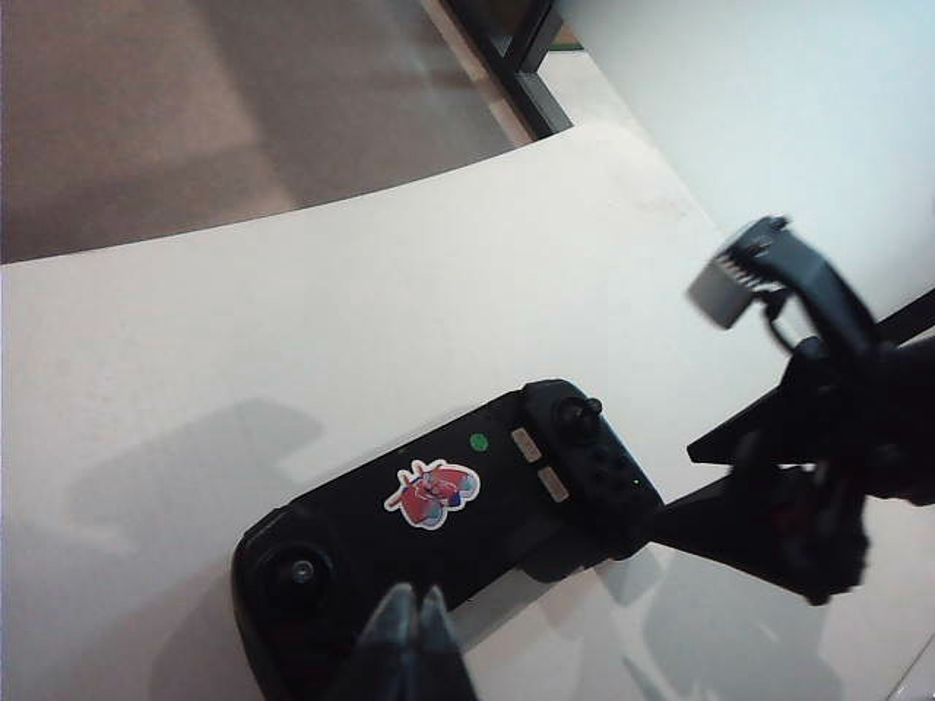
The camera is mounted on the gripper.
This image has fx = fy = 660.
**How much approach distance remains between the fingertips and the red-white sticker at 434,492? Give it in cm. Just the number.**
19.2

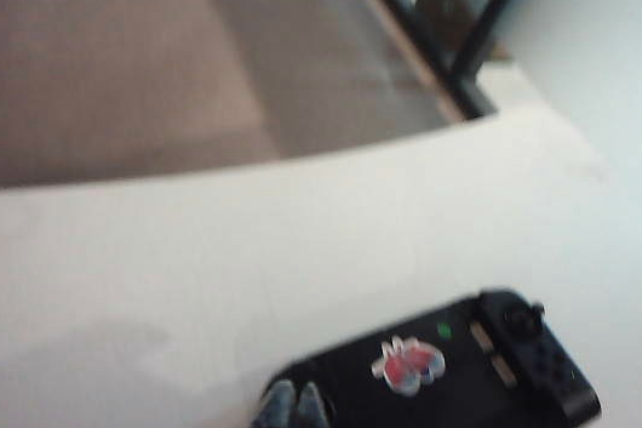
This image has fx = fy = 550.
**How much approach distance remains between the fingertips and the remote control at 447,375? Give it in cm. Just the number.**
19.1

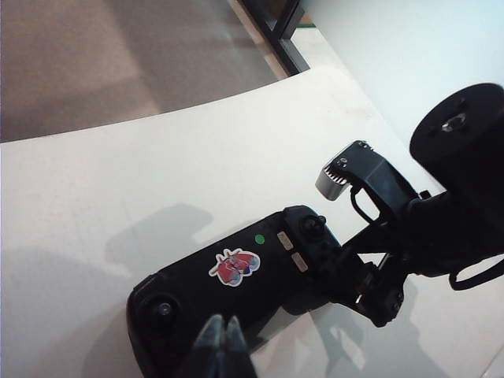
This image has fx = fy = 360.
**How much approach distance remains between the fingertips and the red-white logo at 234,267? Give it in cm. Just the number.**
19.1

